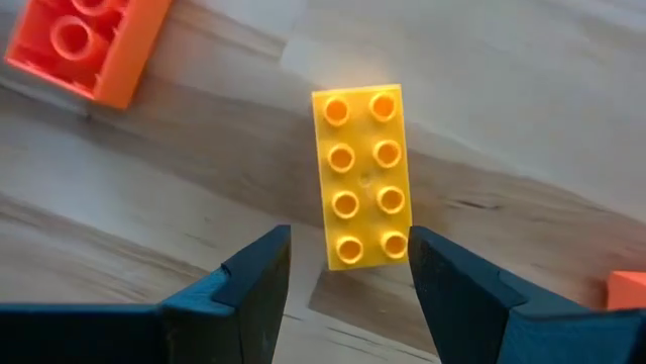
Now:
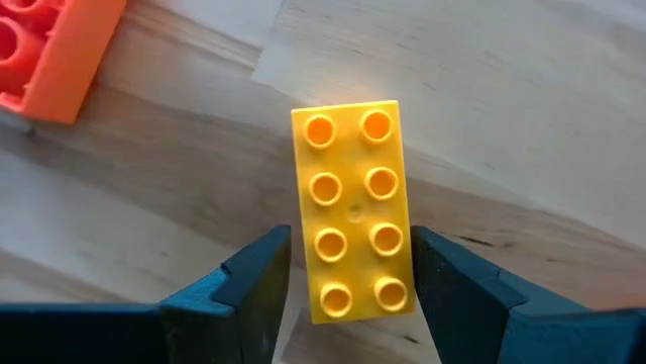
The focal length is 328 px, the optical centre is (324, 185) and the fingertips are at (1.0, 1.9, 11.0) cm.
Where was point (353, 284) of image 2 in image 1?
[364, 237]
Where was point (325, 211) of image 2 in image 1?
[341, 177]
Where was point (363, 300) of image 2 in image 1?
[372, 250]
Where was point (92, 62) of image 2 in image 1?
[143, 55]
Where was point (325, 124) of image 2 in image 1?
[341, 105]
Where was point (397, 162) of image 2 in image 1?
[400, 136]
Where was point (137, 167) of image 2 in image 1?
[180, 145]
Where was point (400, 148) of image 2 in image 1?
[402, 125]
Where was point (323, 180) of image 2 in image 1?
[339, 152]
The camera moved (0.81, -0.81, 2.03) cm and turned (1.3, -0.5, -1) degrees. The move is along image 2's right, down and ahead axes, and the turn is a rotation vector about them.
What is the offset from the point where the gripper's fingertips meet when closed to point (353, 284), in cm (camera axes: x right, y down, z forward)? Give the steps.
Match in image 1: (364, 237)
Lens distortion: small
Corrected for the turn = (364, 237) rotated by (-1.3, 0.5, 1) degrees = (366, 245)
Parallax in y = 245 - 284 = -39 px
Pixels from centre = 245 - 185 = 60 px
Depth = (focal length · move down - pixels from centre · move ahead) / parallax = (328 · (-0.81) - 60 · 2.03) / (-39) = (-265.68 - 121.8) / (-39) = -387.48 / (-39) = 9.9 cm
Right of the camera = (x - centre x) · depth / focal length = (353 - 324) · 9.9 / 328 = 0.9 cm
Down from the camera = (y - centre y) · depth / focal length = (284 - 185) · 9.9 / 328 = 3.0 cm
Offset = (right, down, depth) - fingertips = (0.9, 3.0, 9.9) - (1.0, 1.9, 11.0) = (-0.1, 1.1, -1.1) cm
Between the fingers? yes
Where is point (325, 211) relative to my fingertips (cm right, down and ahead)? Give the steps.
Match in image 1: (341, 177)
Lens distortion: small
Corrected for the turn = (341, 177) rotated by (-1.3, 0.5, 1) degrees = (344, 185)
Parallax in y = 185 - 211 = -26 px
Pixels from centre = 185 - 185 = 0 px
Depth = (focal length · move down - pixels from centre · move ahead) / parallax = (328 · (-0.81) - 0 · 2.03) / (-26) = (-265.68 - 0) / (-26) = -265.68 / (-26) = 10.2 cm
Right of the camera = (x - centre x) · depth / focal length = (325 - 324) · 10.2 / 328 = 0.0 cm
Down from the camera = (y - centre y) · depth / focal length = (211 - 185) · 10.2 / 328 = 0.8 cm
Offset = (right, down, depth) - fingertips = (0.0, 0.8, 10.2) - (1.0, 1.9, 11.0) = (-1.0, -1.1, -0.8) cm
Between the fingers? maybe
